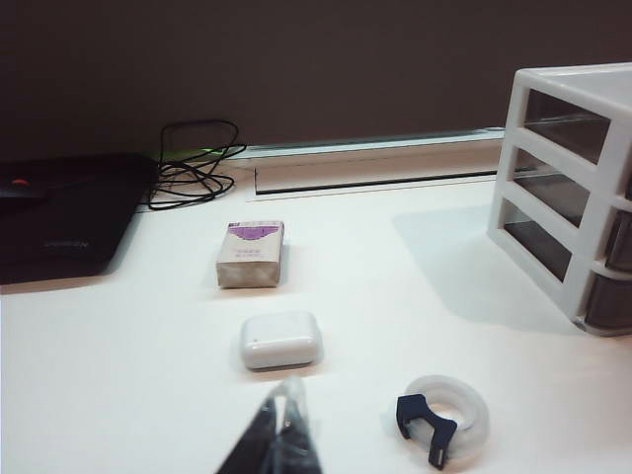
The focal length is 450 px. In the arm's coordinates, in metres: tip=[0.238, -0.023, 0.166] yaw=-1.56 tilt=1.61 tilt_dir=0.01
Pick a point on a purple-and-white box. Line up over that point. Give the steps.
Purple-and-white box: pixel (251, 253)
Going straight down, the gripper lands: below the image
Offset right in the image ≈ -0.061 m
Offset up in the image ≈ 0.272 m
Image right, in the arm's axes = (cos(yaw), sin(yaw)) = (cos(-1.56), sin(-1.56)) = (0.011, -1.000)
Image up, in the arm's axes = (-sin(yaw), cos(yaw)) = (1.000, 0.011)
Move = offset right · image right + offset up · image up = -0.061 · (0.011, -1.000) + 0.272 · (1.000, 0.011) = (0.271, 0.064) m
New position = tip + move = (0.238, -0.023) + (0.271, 0.064) = (0.509, 0.041) m
Distance to move = √(0.271² + 0.064²) = 0.278 m
Lined up already (within 0.02 m)? 0.278 ≥ 0.02, so no
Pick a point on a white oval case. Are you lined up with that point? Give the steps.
White oval case: pixel (280, 339)
Going straight down, the gripper lands: below the image
Offset right in the image ≈ -0.027 m
Offset up in the image ≈ 0.173 m
Image right, in the arm's axes = (cos(yaw), sin(yaw)) = (cos(-1.56), sin(-1.56)) = (0.011, -1.000)
Image up, in the arm's axes = (-sin(yaw), cos(yaw)) = (1.000, 0.011)
Move = offset right · image right + offset up · image up = -0.027 · (0.011, -1.000) + 0.173 · (1.000, 0.011) = (0.173, 0.029) m
New position = tip + move = (0.238, -0.023) + (0.173, 0.029) = (0.411, 0.006) m
Distance to move = √(0.173² + 0.029²) = 0.175 m
Lined up (within 0.02 m)? 0.175 ≥ 0.02, so no
